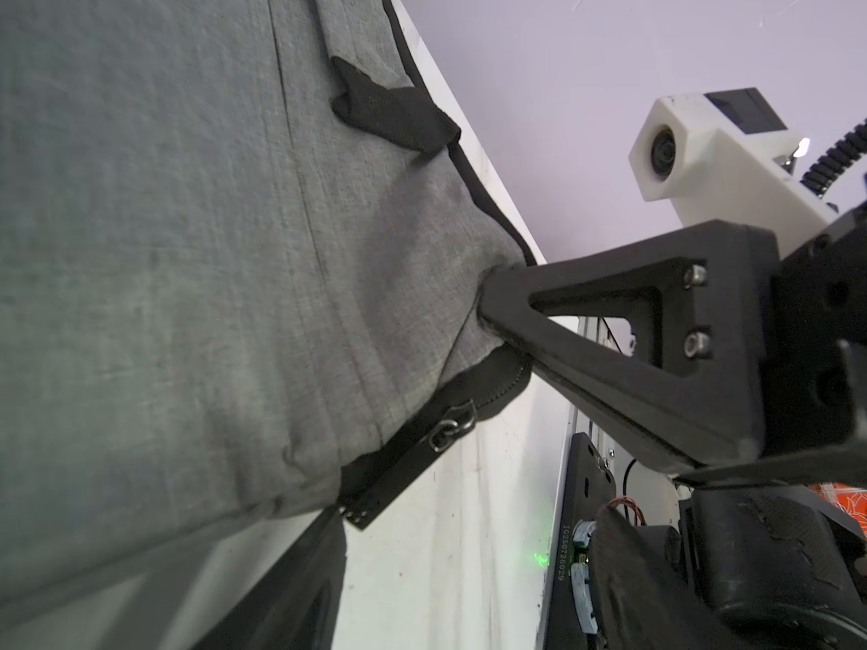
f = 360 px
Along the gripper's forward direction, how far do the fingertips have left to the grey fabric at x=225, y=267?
20mm.

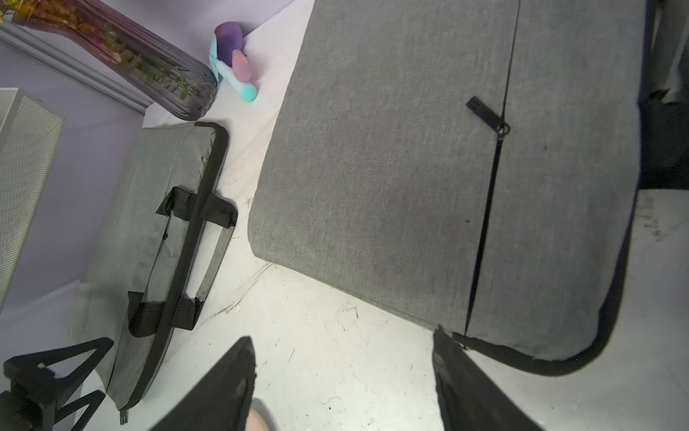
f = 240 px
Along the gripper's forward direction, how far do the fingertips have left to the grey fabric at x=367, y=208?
119mm.

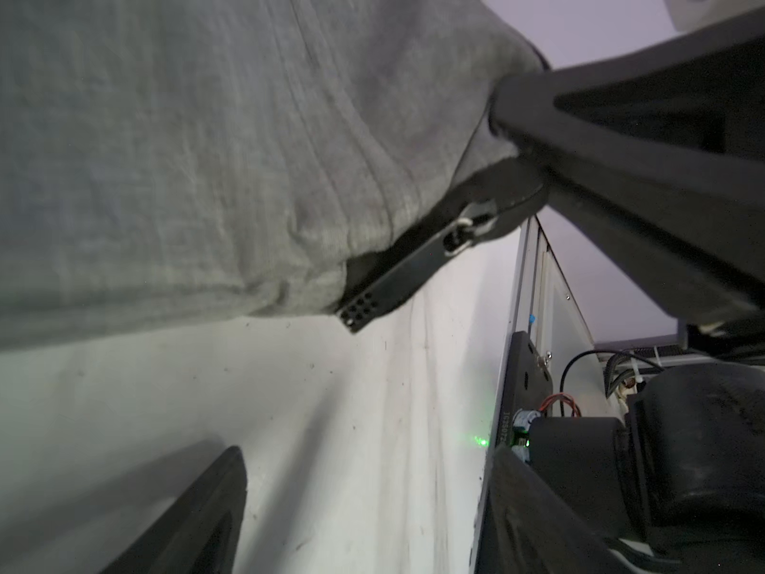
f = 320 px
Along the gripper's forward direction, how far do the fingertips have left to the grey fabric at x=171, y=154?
14mm.

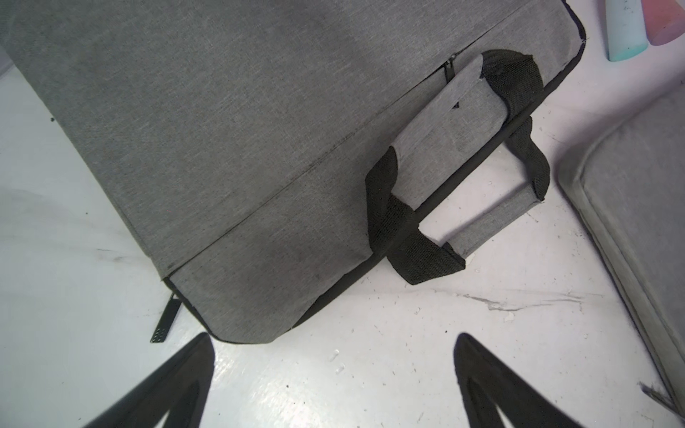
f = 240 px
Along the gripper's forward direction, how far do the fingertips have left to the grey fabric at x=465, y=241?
104mm.

